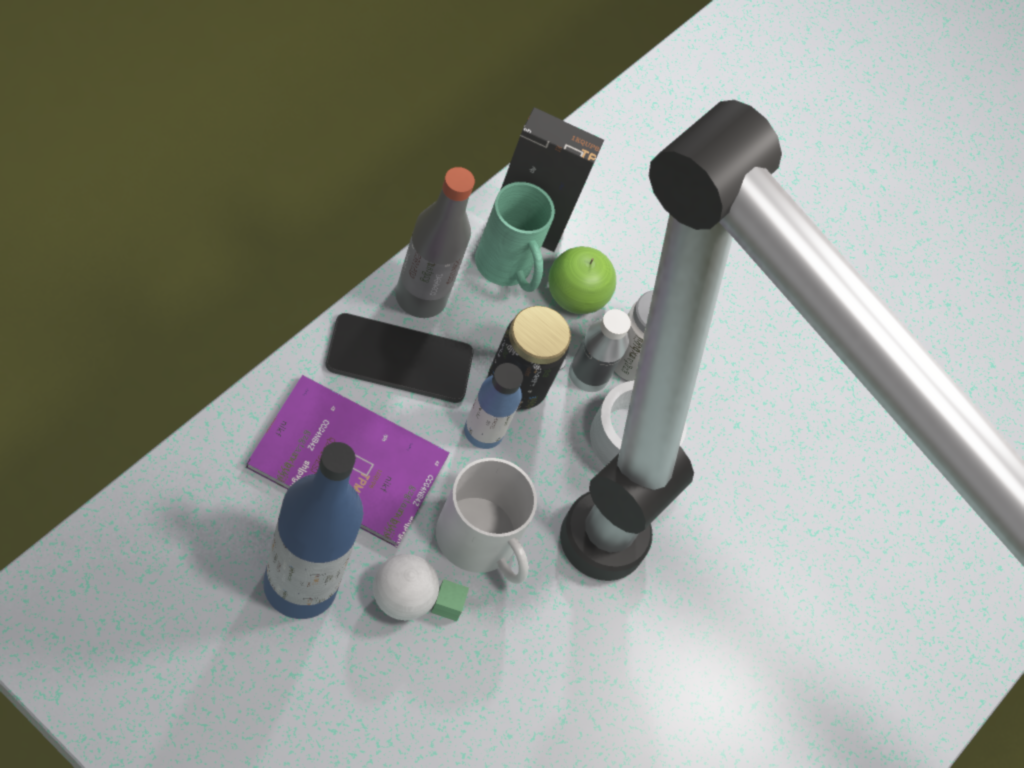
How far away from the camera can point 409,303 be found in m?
1.954

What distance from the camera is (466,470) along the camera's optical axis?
5.870ft

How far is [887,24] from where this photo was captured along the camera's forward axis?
233.9 cm

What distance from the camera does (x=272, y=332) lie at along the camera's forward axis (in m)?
2.958

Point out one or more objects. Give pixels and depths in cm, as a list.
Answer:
- jar (534, 351): 184.3 cm

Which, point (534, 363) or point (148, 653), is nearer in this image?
point (148, 653)

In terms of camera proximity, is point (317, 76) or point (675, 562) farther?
point (317, 76)

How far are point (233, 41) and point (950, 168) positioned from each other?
1492 mm

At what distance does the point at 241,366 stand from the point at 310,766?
1.297m

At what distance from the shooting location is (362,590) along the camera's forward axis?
1.805 meters

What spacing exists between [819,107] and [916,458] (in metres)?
0.495

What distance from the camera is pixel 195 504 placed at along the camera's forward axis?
1810 mm

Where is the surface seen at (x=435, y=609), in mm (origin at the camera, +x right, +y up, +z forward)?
(-78, -230, 1799)

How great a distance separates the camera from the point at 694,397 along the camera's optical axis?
200.0 cm

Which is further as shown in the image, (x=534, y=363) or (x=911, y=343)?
(x=534, y=363)

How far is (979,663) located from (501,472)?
0.571 m

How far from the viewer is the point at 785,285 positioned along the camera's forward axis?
1.370m

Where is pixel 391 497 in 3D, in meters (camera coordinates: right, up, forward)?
(-0.126, -0.119, 1.848)
